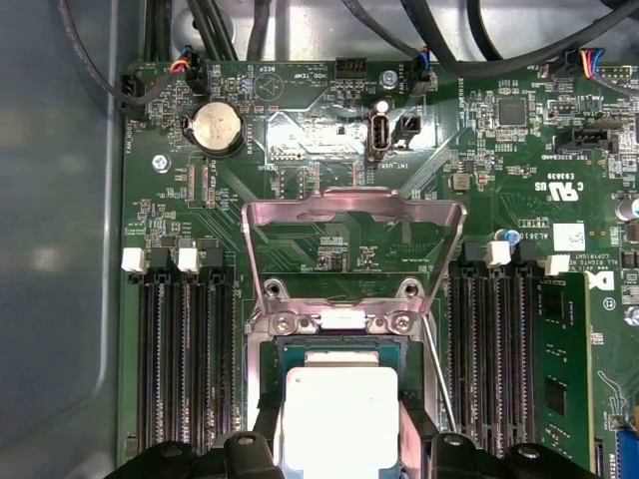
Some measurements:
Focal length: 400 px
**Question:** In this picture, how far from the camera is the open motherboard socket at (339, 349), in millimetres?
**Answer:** 154 mm

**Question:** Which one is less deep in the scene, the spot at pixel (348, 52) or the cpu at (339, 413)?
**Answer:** the cpu at (339, 413)

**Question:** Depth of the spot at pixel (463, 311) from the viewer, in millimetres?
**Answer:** 158 mm

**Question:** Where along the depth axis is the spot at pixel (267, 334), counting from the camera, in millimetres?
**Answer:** 158 mm

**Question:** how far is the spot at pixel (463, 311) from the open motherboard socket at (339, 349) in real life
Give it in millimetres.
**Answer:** 52 mm

